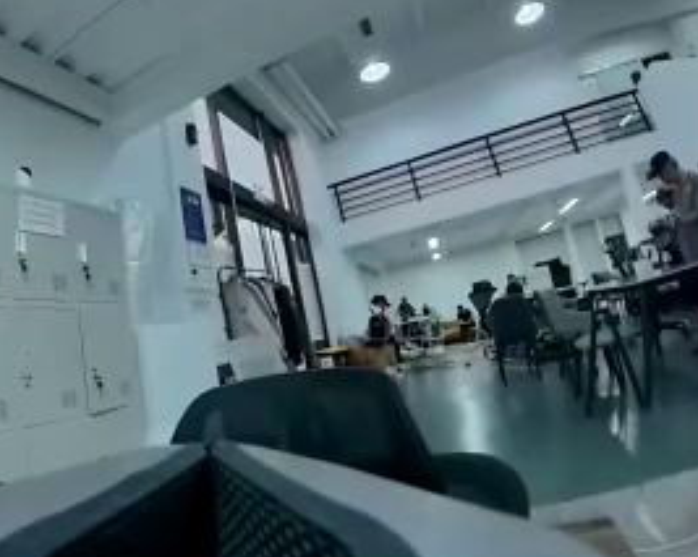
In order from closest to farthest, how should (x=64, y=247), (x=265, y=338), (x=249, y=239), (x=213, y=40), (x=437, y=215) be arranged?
(x=64, y=247)
(x=213, y=40)
(x=265, y=338)
(x=249, y=239)
(x=437, y=215)

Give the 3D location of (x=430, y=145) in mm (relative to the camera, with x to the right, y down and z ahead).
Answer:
(1148, -1773, 5428)

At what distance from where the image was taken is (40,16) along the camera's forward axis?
1344 millimetres

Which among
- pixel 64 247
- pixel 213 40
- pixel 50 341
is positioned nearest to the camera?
pixel 50 341

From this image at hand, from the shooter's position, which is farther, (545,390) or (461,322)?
(461,322)

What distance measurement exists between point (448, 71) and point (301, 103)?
2355mm

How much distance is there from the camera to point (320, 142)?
5.794 metres

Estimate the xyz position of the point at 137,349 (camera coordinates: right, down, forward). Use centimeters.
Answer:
(-90.8, 32.6, 155.8)

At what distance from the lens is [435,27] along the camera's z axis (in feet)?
16.606

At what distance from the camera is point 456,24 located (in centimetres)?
506.0

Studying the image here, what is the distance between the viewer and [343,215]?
18.424 feet

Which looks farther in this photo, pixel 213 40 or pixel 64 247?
pixel 213 40

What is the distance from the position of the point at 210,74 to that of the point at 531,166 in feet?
14.550

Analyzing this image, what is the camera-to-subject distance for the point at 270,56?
1978mm

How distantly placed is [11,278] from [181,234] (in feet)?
5.948

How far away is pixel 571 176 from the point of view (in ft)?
16.485

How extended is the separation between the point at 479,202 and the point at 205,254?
3.643m

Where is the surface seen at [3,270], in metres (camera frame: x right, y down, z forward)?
(-1.120, -0.016, 0.982)

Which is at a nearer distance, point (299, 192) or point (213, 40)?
point (213, 40)

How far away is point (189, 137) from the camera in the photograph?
3.191 metres

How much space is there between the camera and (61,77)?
68.00 inches

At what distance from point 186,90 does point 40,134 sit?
899mm

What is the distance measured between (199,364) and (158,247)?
3.344 ft
